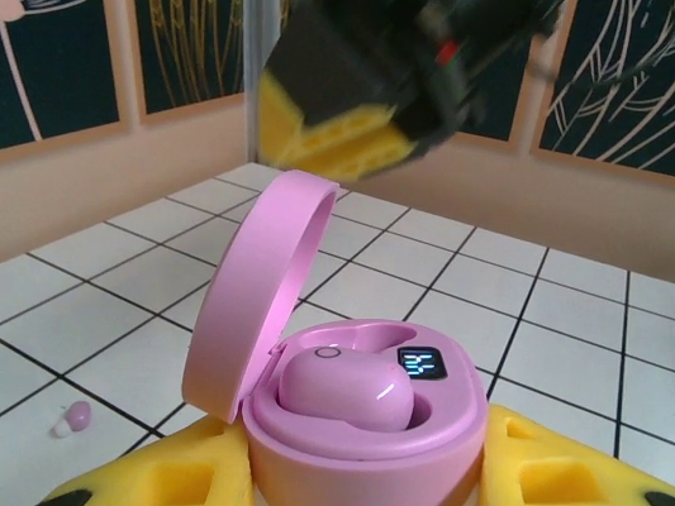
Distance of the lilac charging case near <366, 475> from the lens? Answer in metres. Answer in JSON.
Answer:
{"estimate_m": 0.063}
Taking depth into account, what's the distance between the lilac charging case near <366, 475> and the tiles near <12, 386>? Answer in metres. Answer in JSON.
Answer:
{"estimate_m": 0.417}
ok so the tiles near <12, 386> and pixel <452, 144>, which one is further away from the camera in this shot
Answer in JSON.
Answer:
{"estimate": "pixel <452, 144>"}
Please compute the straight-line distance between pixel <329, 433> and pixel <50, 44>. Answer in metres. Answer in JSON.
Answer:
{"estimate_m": 0.603}
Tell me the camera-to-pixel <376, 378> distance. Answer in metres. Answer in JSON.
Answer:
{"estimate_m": 0.072}
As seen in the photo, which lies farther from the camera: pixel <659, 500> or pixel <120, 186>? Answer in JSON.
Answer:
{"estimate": "pixel <120, 186>"}
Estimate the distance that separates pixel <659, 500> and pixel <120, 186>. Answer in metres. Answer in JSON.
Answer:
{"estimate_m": 0.692}
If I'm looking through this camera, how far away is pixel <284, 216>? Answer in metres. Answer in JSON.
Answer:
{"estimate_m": 0.066}
